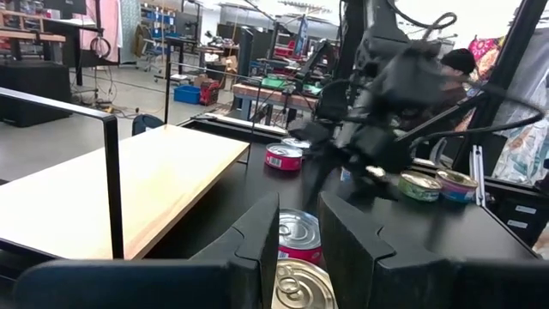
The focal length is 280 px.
Point to a gold tin, then give the depth in centimetres.

(302, 287), 26.5cm

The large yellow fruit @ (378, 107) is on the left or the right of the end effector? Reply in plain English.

I don't see the large yellow fruit anywhere in the frame.

